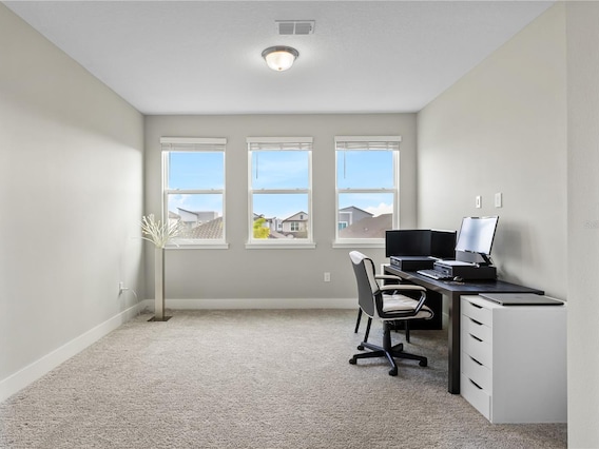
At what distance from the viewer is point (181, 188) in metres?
5.09

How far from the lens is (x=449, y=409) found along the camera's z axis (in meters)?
2.39

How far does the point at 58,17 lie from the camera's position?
2.60 m

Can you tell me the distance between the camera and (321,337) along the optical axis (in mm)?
3806

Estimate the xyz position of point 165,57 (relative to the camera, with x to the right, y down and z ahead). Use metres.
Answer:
(-1.17, -1.46, 3.24)

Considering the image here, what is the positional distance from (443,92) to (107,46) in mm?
3405

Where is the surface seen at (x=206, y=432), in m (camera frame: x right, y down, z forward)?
(-0.52, 1.16, 2.07)

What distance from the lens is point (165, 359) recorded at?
10.4 ft

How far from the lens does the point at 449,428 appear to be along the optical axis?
217cm

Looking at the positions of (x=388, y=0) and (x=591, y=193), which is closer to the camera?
(x=591, y=193)

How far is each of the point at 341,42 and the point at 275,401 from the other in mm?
2722

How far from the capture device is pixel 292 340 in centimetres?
370

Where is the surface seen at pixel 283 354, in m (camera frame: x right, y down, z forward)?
(-0.15, 1.15, 3.32)

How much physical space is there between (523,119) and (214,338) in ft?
10.8

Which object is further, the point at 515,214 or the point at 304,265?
the point at 304,265

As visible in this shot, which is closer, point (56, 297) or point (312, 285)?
point (56, 297)

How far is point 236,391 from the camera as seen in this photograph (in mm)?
2588

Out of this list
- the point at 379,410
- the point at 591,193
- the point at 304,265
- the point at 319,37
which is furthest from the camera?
the point at 304,265

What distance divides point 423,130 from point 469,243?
84.5 inches

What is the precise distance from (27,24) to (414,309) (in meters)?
3.60

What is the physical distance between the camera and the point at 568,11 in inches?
47.8

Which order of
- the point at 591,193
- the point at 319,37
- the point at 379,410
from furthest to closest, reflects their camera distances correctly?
1. the point at 319,37
2. the point at 379,410
3. the point at 591,193

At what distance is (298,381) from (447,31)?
285 cm
